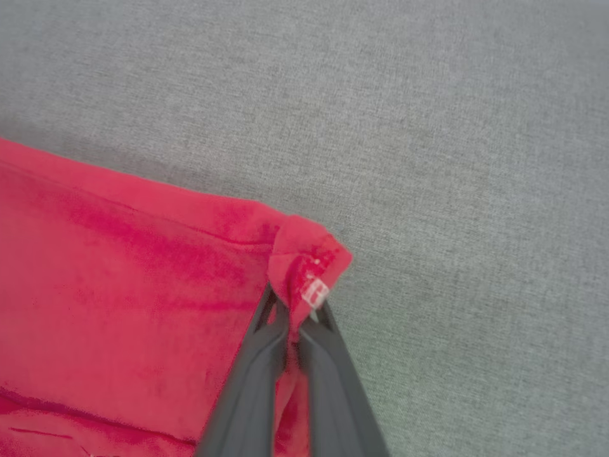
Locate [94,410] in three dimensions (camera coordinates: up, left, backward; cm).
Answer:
(-8.3, 9.5, -13.5)

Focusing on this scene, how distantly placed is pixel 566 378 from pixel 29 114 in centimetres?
32.7

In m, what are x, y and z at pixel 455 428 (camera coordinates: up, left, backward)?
(-0.092, -0.069, -0.146)

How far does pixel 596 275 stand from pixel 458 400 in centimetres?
9.7

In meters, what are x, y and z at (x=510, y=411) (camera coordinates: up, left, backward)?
(-0.085, -0.096, -0.149)

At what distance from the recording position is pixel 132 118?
176mm

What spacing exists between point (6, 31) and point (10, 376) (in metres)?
0.230

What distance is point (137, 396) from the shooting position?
0.447 feet

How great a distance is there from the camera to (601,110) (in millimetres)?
191

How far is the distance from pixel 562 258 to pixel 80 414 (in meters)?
0.246

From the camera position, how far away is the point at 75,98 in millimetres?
180

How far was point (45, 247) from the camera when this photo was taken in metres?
0.150

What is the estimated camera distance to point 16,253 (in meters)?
0.149

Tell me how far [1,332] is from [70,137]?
0.110 metres

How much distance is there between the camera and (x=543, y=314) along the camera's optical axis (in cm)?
15.8

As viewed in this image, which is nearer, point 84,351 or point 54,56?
point 84,351

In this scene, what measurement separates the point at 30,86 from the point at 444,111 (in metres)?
0.255

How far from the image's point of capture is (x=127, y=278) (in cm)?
14.8

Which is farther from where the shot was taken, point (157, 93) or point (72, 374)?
point (157, 93)

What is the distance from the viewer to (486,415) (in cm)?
14.8

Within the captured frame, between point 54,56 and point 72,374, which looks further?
point 54,56
